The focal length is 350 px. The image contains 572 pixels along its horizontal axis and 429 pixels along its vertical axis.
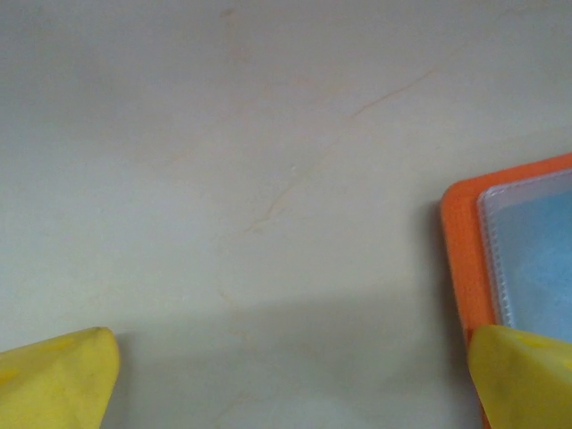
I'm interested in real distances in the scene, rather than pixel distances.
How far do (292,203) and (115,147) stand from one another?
5.2cm

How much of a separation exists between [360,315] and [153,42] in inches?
3.86

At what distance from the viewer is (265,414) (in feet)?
0.351

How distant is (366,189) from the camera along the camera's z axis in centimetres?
10.2

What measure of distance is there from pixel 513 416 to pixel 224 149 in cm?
9.5

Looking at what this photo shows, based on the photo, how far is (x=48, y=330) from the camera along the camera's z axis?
4.01 inches

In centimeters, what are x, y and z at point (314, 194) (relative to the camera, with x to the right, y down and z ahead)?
(0.8, -0.6, 10.2)

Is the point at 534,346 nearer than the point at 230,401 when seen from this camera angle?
Yes

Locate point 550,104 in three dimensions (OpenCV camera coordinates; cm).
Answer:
(7.7, -3.2, 10.2)

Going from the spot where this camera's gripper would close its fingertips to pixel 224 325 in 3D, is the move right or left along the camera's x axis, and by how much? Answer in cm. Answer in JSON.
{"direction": "left", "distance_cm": 2.0}

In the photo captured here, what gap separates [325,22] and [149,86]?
0.171ft

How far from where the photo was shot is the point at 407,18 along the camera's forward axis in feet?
0.323

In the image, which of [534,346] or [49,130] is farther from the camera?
[49,130]

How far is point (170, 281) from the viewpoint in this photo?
4.02 inches

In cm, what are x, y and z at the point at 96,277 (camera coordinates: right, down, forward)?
(-5.5, 1.8, 10.1)

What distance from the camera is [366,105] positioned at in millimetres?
100

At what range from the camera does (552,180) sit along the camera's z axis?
99mm

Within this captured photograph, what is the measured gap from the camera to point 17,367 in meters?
0.071

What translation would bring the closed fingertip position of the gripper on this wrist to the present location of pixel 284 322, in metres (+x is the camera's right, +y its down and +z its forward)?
(-0.002, -0.003, 0.011)

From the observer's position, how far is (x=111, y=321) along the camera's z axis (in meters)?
0.102

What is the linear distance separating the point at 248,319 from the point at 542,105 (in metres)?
0.107

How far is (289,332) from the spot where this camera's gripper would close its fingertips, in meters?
0.011

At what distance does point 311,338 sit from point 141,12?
0.342 ft

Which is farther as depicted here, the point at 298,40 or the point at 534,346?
the point at 298,40

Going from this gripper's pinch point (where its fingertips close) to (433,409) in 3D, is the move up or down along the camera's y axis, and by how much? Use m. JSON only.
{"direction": "down", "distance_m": 0.027}
